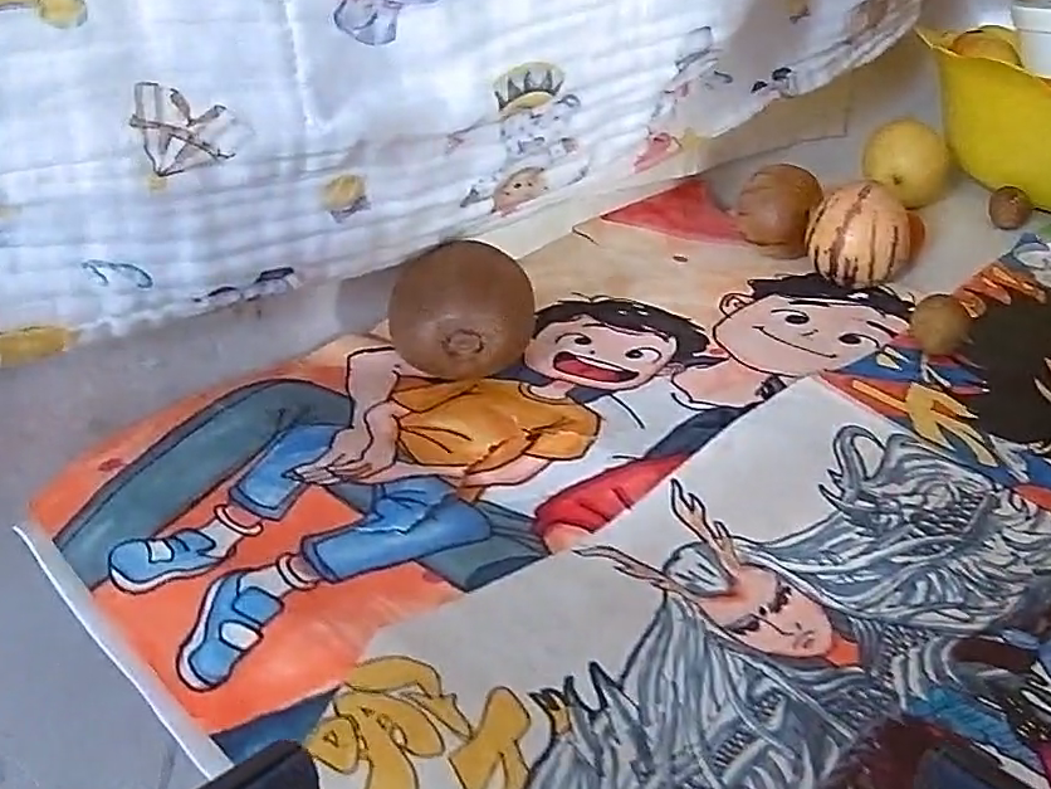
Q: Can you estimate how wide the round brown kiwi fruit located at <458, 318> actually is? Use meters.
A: 0.055 meters
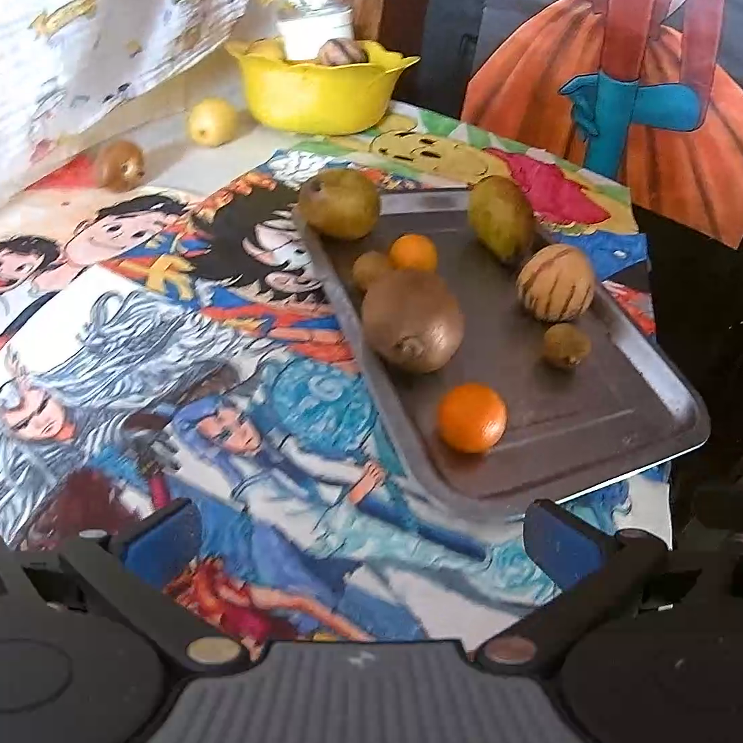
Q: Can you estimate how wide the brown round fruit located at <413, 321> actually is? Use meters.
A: 0.053 meters
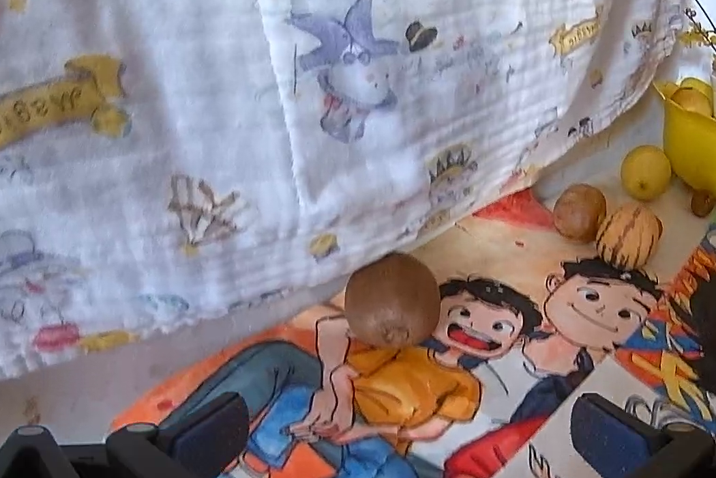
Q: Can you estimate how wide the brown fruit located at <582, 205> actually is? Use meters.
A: 0.040 meters
